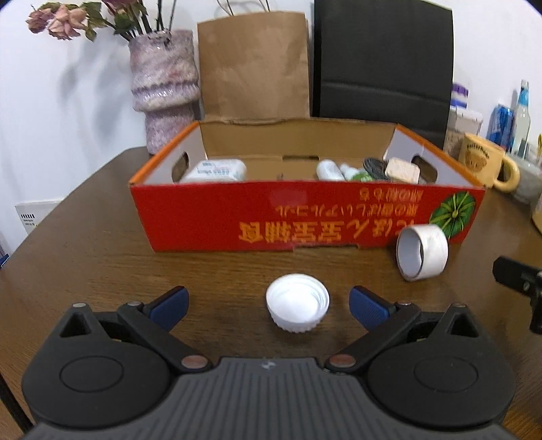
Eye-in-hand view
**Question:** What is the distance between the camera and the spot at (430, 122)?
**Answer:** The distance from the camera to the spot at (430, 122) is 37.2 centimetres.

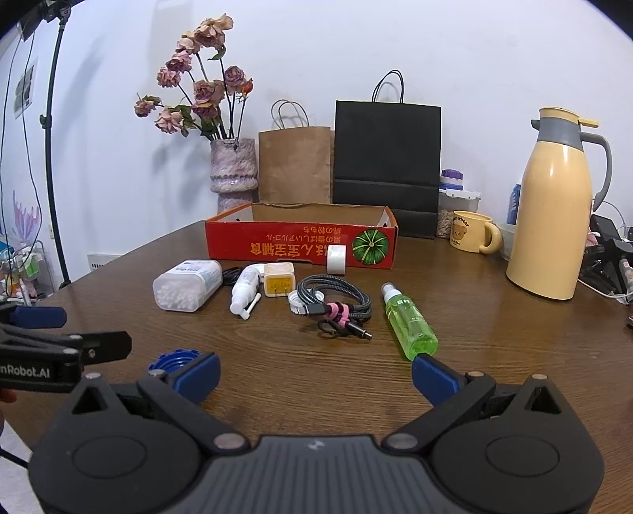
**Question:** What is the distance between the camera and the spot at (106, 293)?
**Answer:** The distance from the camera to the spot at (106, 293) is 38.6 centimetres.

